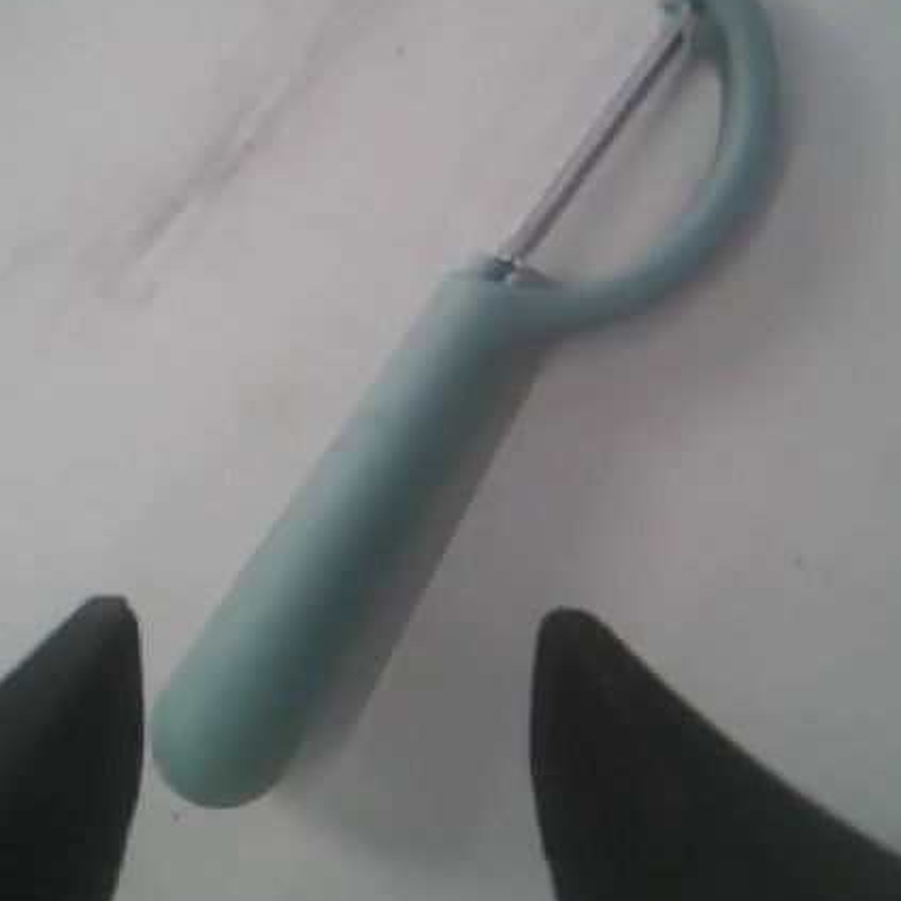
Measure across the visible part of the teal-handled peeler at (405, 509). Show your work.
Real span ≈ 15.3 cm
Edges: (192, 801), (764, 19)
Span in pixels = √((764 − 192)² + (801 − 19)²) = 969 px
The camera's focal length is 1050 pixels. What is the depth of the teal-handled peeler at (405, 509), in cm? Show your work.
Depth = focal length × real span ÷ span in pixels = 1050 × 15.3 ÷ 969 = 16.6 cm
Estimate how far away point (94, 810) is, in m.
0.091
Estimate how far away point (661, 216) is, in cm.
17.6
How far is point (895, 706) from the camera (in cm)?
17.3
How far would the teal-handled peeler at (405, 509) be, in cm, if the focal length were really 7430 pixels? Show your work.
Depth = focal length × real span ÷ span in pixels = 7430 × 15.3 ÷ 969 = 117.3 cm
